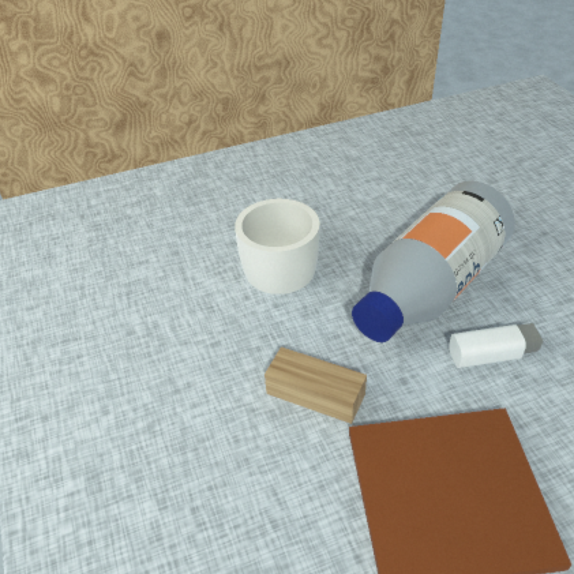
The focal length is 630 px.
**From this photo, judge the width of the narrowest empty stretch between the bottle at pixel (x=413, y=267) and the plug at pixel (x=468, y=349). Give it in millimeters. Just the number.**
15

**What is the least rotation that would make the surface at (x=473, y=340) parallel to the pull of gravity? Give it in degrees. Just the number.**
90

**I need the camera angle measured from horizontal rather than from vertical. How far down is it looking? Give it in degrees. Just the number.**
44

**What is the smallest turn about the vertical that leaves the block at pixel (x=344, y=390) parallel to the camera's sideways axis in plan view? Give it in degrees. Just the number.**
25

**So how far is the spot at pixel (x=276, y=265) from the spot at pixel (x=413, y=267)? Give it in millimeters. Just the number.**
94

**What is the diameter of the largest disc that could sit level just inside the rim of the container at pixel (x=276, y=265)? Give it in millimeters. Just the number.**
49

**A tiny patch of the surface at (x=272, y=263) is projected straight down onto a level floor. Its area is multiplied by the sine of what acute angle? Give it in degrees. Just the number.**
1

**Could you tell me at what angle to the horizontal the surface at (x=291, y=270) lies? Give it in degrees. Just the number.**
87

